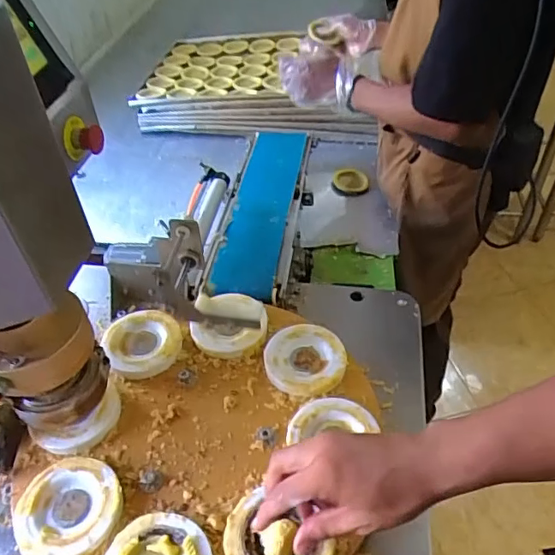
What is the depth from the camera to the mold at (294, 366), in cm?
63.2
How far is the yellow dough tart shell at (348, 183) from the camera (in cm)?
103.2
